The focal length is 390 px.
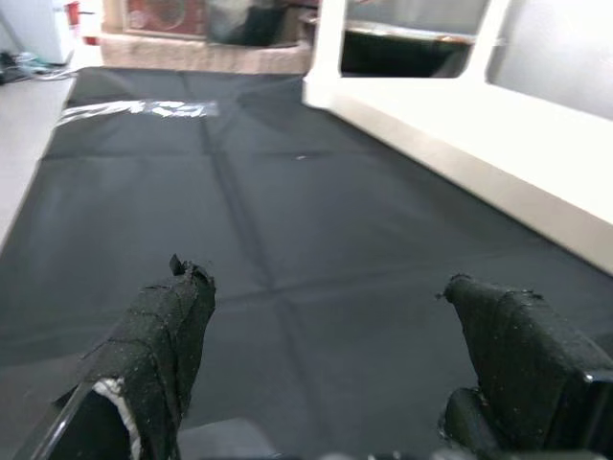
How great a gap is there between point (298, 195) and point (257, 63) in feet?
2.66

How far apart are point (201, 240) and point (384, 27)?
2.246 feet

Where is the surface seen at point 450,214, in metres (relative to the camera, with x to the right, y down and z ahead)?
(0.125, -0.017, 0.349)

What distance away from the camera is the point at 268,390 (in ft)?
0.59

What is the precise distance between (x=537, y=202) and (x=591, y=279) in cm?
7.9

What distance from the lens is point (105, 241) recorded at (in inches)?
10.12

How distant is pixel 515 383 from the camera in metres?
0.07

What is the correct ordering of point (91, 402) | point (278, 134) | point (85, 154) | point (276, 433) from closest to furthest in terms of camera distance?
point (91, 402)
point (276, 433)
point (85, 154)
point (278, 134)

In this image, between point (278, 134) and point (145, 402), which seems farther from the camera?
point (278, 134)

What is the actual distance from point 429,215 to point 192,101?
365 mm

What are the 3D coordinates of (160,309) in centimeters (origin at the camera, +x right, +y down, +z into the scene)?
(-2.9, 1.5, 7.7)

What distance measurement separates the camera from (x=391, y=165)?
427 millimetres

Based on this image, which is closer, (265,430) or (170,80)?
(265,430)

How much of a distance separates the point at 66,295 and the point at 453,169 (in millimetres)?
354

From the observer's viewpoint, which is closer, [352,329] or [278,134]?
[352,329]

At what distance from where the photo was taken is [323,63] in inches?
21.54

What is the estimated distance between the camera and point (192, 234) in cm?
27.5

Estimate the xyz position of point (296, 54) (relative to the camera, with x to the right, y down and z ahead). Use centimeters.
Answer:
(-3.6, -47.2, 102.9)

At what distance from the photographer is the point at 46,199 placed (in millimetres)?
291

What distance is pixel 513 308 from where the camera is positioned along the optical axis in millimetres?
79

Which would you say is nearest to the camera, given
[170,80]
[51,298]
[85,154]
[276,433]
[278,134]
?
[276,433]

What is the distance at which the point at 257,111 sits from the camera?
1.734 feet

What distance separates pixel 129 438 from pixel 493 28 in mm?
840
